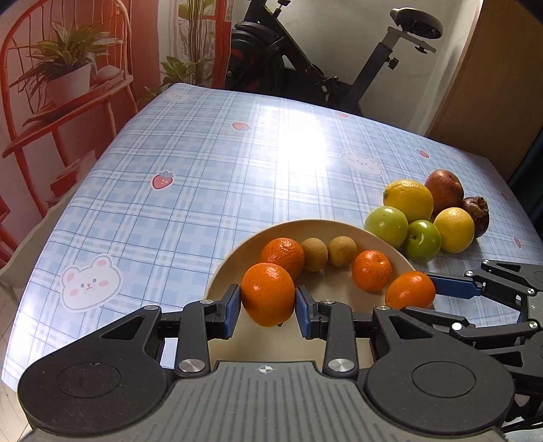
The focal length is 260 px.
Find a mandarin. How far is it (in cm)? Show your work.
Location: (266, 289)
Edges: (267, 262), (267, 326)
Apparent span = 326 - 262 = 64 px
Actual span ~ 3.6 cm
Distance = focal length * actual span / apparent span = 260 * 3.6 / 64 = 14.6 cm
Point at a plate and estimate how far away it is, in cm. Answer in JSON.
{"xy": [251, 342], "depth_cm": 17.3}
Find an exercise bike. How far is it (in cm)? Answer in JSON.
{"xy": [261, 42], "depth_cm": 89.2}
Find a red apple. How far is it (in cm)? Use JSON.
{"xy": [444, 184], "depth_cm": 26.6}
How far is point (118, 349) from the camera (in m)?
0.06
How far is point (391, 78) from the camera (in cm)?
97.7
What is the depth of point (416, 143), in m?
0.44
